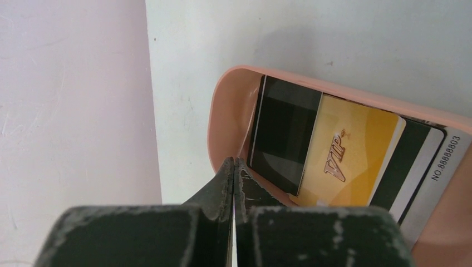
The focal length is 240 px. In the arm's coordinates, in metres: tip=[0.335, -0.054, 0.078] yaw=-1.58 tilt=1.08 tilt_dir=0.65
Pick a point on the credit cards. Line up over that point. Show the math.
Credit cards: pixel (334, 150)
Where the gripper would land: (284, 152)
Gap right in the image ≈ 0.038 m
Gap up in the image ≈ 0.005 m
Image right, in the arm's axes = (cos(yaw), sin(yaw)) = (cos(-1.58), sin(-1.58)) = (-0.009, -1.000)
Image up, in the arm's axes = (-sin(yaw), cos(yaw)) = (1.000, -0.009)
Move = gap right × image right + gap up × image up = 0.038 × (-0.009, -1.000) + 0.005 × (1.000, -0.009) = (0.005, -0.038) m
Target = tip + move = (0.335, -0.054) + (0.005, -0.038) = (0.340, -0.092) m
Distance to move = √(0.005² + (-0.038)²) = 0.038 m
Already lined up (within 0.02 m)? 0.038 ≥ 0.02, so no
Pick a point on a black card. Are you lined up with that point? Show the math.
Black card: pixel (281, 139)
Where the gripper would land: (284, 152)
Gap right in the image ≈ -0.003 m
Gap up in the image ≈ 0.010 m
Image right, in the arm's axes = (cos(yaw), sin(yaw)) = (cos(-1.58), sin(-1.58)) = (-0.009, -1.000)
Image up, in the arm's axes = (-sin(yaw), cos(yaw)) = (1.000, -0.009)
Move = gap right × image right + gap up × image up = -0.003 × (-0.009, -1.000) + 0.010 × (1.000, -0.009) = (0.010, 0.003) m
Target = tip + move = (0.335, -0.054) + (0.010, 0.003) = (0.345, -0.051) m
Distance to move = √(0.010² + 0.003²) = 0.010 m
Lined up (within 0.02 m)? 0.010 < 0.02, so yes
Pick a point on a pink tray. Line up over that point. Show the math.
Pink tray: pixel (222, 119)
Where the gripper would land: (284, 152)
Gap right in the image ≈ -0.047 m
Gap up in the image ≈ 0.024 m
Image right, in the arm's axes = (cos(yaw), sin(yaw)) = (cos(-1.58), sin(-1.58)) = (-0.009, -1.000)
Image up, in the arm's axes = (-sin(yaw), cos(yaw)) = (1.000, -0.009)
Move = gap right × image right + gap up × image up = -0.047 × (-0.009, -1.000) + 0.024 × (1.000, -0.009) = (0.024, 0.047) m
Target = tip + move = (0.335, -0.054) + (0.024, 0.047) = (0.359, -0.007) m
Distance to move = √(0.024² + 0.047²) = 0.053 m
Already lined up (within 0.02 m)? 0.053 ≥ 0.02, so no
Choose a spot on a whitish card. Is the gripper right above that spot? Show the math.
Whitish card: pixel (439, 161)
Where the gripper would land: (284, 152)
Gap right in the image ≈ 0.091 m
Gap up in the image ≈ 0.007 m, after correcting for the viewing angle (in raw pixels, the point is below the landing spot)
Image right, in the arm's axes = (cos(yaw), sin(yaw)) = (cos(-1.58), sin(-1.58)) = (-0.009, -1.000)
Image up, in the arm's axes = (-sin(yaw), cos(yaw)) = (1.000, -0.009)
Move = gap right × image right + gap up × image up = 0.091 × (-0.009, -1.000) + 0.007 × (1.000, -0.009) = (0.006, -0.091) m
Target = tip + move = (0.335, -0.054) + (0.006, -0.091) = (0.341, -0.145) m
Distance to move = √(0.006² + (-0.091)²) = 0.091 m
Lined up (within 0.02 m)? 0.091 ≥ 0.02, so no
